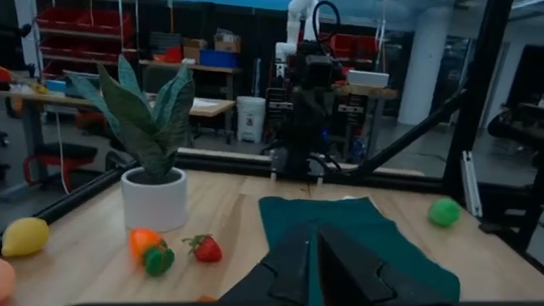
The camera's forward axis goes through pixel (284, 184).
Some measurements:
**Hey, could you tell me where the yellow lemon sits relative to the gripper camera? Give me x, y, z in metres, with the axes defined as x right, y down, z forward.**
(-0.313, 0.067, 0.391)

